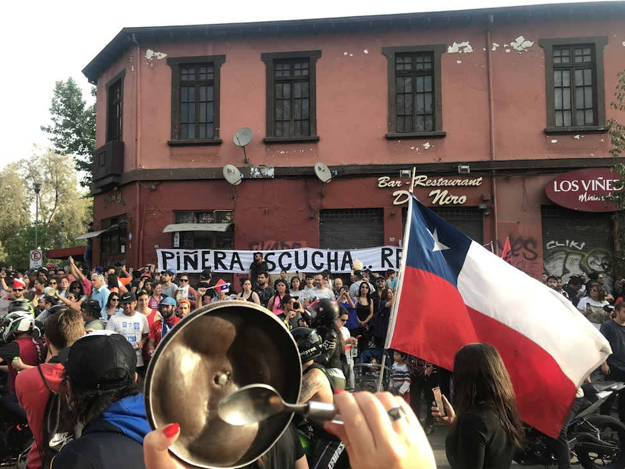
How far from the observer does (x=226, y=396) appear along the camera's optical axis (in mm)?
1213

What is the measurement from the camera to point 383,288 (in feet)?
35.9

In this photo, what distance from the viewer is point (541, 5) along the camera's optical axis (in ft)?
52.7

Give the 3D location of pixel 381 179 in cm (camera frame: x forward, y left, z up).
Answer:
(1636, -197, 156)

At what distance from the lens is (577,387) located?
3.64 metres

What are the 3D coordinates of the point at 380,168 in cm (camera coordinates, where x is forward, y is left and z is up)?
(1637, -195, 188)

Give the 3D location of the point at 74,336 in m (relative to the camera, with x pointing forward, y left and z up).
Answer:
(4.11, 1.71, -0.73)

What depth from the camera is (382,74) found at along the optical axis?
16.8m

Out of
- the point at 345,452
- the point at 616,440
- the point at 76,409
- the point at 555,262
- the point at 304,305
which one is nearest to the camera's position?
the point at 76,409

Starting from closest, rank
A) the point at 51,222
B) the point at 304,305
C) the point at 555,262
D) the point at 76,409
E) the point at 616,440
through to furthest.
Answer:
the point at 76,409 → the point at 616,440 → the point at 304,305 → the point at 555,262 → the point at 51,222

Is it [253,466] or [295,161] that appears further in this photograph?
[295,161]

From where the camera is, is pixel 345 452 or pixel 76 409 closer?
pixel 76 409

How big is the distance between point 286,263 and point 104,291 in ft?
18.0

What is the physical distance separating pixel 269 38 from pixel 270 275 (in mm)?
7257

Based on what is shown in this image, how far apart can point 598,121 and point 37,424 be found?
16555 millimetres

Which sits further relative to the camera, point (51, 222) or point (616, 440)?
point (51, 222)

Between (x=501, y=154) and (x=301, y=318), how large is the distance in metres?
10.2

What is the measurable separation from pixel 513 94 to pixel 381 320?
9.61 meters

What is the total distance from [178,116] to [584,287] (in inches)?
475

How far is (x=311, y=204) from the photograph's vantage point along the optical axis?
1650 centimetres

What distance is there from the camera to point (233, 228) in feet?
54.6

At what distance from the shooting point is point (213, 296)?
11.0 meters

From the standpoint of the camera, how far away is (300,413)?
3.56ft
